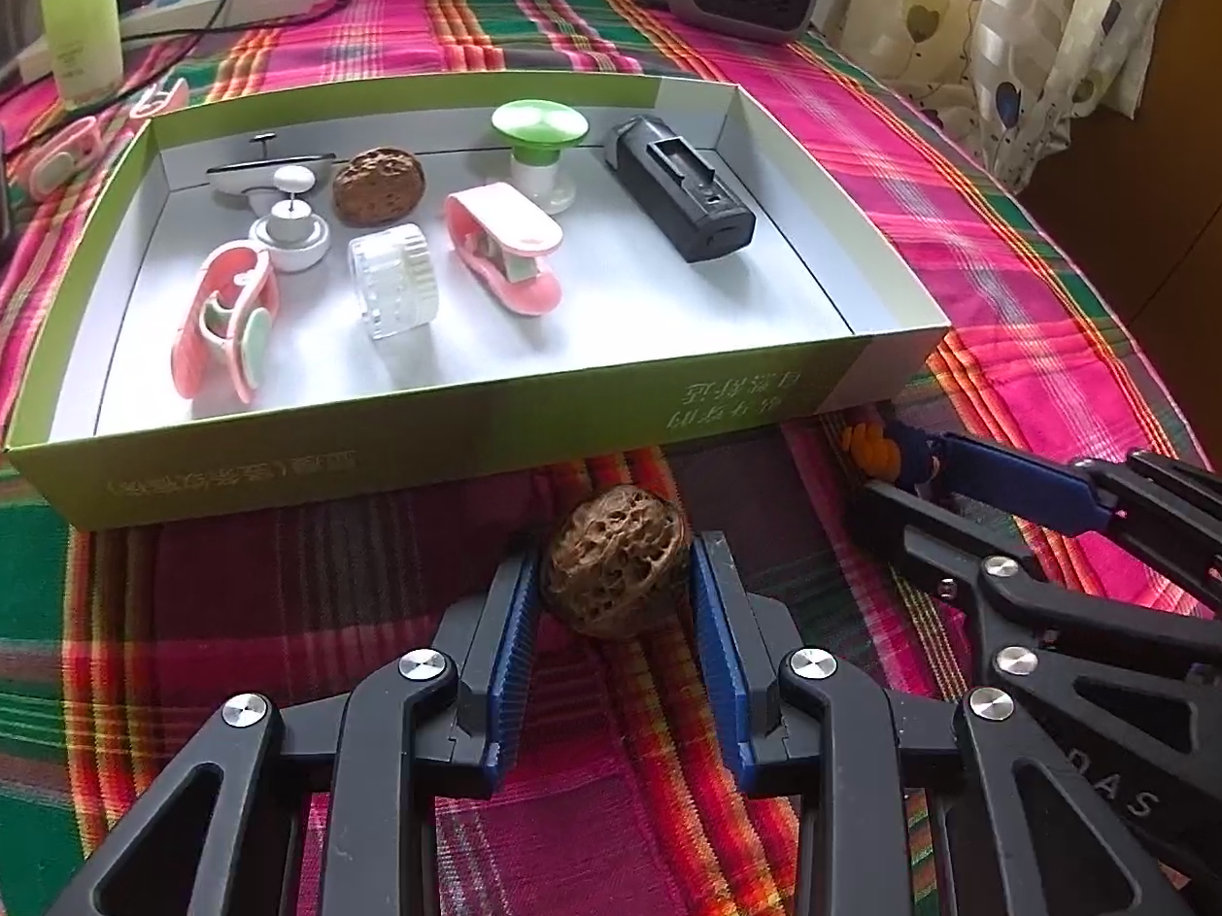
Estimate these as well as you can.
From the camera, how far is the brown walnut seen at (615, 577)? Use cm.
about 11 cm
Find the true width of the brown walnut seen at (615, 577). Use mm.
about 27 mm
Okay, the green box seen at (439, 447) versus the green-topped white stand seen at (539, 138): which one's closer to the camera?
the green box
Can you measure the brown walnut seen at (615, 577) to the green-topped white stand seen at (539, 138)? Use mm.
about 136 mm
